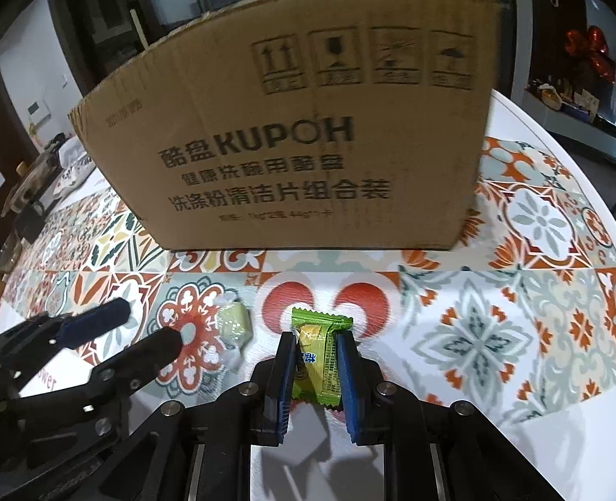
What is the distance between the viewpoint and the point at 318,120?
0.099 metres

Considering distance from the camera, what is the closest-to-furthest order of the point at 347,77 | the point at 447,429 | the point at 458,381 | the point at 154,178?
the point at 447,429, the point at 347,77, the point at 458,381, the point at 154,178

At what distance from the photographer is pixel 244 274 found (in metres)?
0.179

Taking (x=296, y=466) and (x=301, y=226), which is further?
(x=301, y=226)

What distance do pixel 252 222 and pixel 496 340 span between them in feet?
0.537

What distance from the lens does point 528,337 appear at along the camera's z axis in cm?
10.8

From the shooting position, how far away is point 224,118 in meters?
0.102

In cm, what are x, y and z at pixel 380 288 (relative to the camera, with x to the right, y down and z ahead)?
(4.4, 2.2, 15.1)

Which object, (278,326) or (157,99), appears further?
(278,326)

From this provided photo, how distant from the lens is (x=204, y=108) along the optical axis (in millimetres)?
98

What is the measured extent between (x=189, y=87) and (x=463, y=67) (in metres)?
0.110

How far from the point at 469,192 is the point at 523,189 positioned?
0.449 feet

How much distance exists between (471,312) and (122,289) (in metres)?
0.280

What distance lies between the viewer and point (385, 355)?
126 mm

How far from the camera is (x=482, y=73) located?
65mm

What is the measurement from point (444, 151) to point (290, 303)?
120 mm

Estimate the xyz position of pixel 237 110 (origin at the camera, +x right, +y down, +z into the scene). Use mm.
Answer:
(-30, -60, 98)

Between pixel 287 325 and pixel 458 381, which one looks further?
pixel 287 325

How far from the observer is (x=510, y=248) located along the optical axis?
146mm

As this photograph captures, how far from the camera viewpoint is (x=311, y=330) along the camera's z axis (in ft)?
0.387

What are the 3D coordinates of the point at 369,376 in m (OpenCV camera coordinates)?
(0.022, 0.045, 0.084)

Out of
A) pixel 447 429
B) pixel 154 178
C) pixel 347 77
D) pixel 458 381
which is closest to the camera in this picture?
pixel 447 429

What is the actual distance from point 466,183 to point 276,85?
9.8cm
